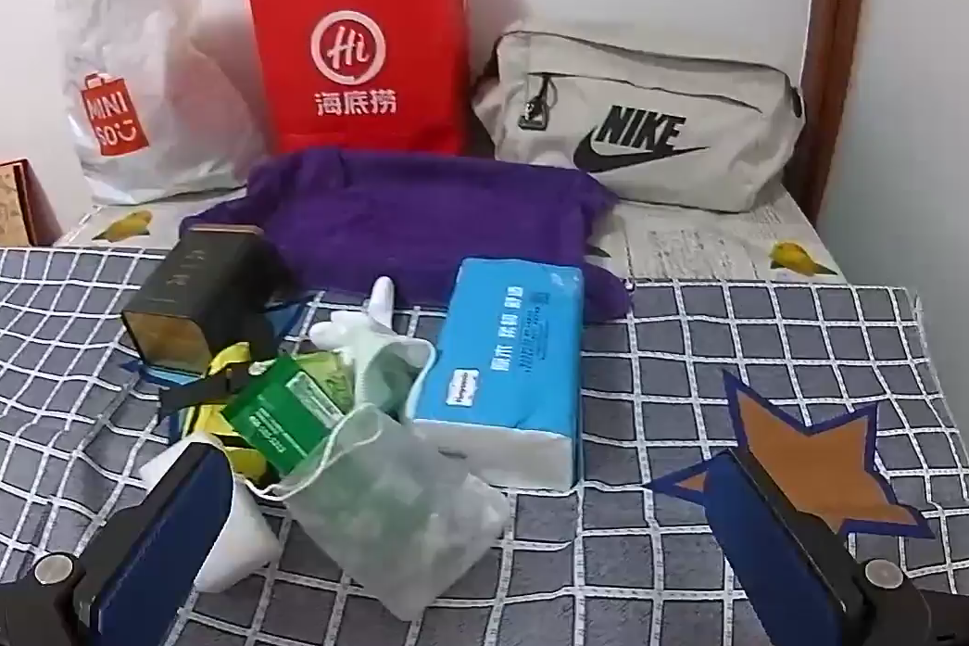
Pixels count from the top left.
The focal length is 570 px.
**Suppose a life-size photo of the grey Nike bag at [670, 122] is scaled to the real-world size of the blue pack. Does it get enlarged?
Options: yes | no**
no

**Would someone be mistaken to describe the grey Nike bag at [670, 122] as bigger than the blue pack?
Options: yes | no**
no

